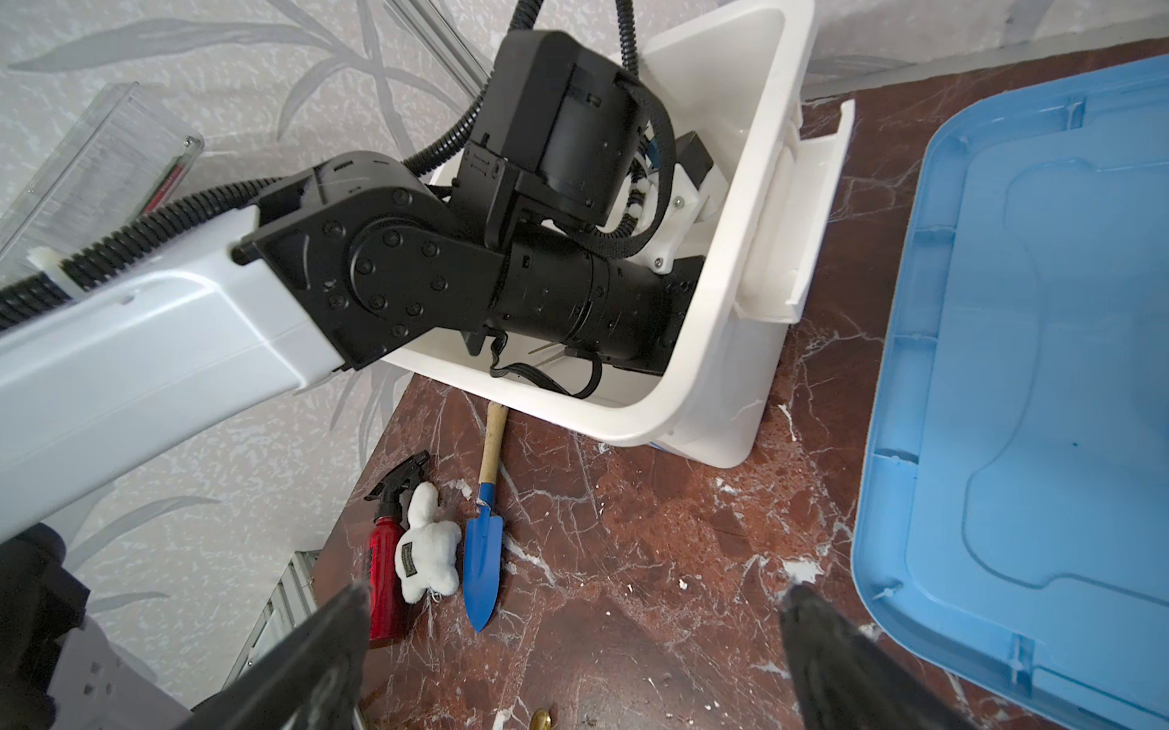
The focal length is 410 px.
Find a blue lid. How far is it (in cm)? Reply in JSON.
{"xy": [1043, 379], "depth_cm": 22.0}
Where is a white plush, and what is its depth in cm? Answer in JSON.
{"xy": [427, 549], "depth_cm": 40.6}
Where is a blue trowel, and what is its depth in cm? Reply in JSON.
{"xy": [484, 555], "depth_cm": 39.9}
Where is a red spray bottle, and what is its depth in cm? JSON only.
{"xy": [385, 569], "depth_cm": 43.6}
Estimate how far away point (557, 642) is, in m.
0.334
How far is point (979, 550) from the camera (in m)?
0.212
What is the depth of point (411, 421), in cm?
58.3
